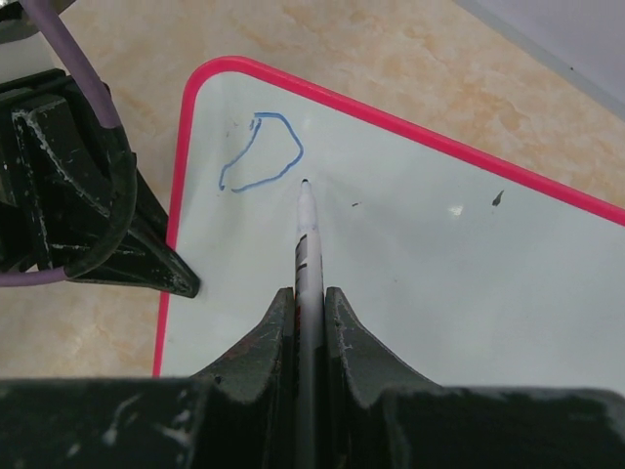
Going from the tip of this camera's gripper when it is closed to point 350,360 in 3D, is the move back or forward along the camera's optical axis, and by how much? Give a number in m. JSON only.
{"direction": "back", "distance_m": 0.068}

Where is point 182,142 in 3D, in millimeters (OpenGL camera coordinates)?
(-61, 44, -201)

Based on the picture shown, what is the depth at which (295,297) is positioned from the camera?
0.403ft

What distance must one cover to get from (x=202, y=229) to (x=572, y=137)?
1.359 ft

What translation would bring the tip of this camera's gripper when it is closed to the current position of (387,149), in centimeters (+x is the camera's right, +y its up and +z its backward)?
(3.2, 5.8, -3.3)

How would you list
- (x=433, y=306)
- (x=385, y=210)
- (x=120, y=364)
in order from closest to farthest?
(x=385, y=210) < (x=433, y=306) < (x=120, y=364)

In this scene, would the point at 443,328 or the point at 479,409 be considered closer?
the point at 479,409

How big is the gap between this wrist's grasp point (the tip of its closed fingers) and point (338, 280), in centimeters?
7.9

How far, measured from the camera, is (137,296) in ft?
1.299

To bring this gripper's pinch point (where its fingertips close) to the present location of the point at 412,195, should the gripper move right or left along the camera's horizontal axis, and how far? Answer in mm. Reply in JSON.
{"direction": "right", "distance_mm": 45}

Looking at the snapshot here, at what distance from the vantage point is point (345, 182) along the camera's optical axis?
0.639 feet

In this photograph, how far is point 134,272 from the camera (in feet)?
0.797

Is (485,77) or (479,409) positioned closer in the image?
(479,409)

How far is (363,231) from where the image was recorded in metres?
0.206

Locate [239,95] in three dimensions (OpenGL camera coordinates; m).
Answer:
(-0.031, 0.060, -0.183)

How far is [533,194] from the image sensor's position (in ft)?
0.582

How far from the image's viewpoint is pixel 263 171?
0.660 ft

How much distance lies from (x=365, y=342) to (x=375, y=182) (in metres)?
0.112

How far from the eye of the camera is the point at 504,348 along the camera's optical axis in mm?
224

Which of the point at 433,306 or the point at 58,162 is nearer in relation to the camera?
the point at 58,162

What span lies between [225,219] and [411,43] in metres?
0.355

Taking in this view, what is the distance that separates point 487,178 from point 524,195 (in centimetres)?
1.8

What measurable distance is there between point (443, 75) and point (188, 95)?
35.4cm

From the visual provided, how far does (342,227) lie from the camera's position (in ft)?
0.682

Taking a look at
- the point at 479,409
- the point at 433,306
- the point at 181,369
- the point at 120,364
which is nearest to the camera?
the point at 479,409

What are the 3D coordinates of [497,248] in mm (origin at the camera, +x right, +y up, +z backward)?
(86, -7, -194)

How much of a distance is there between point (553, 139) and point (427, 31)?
0.598 feet
